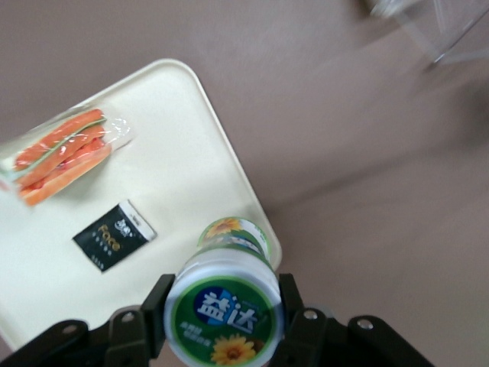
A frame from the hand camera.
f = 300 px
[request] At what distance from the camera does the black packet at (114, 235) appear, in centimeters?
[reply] 32.5
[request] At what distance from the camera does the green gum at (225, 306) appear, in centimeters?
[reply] 12.6
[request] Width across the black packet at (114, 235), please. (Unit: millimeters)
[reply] 53
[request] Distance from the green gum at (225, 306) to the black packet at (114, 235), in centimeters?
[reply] 24.2
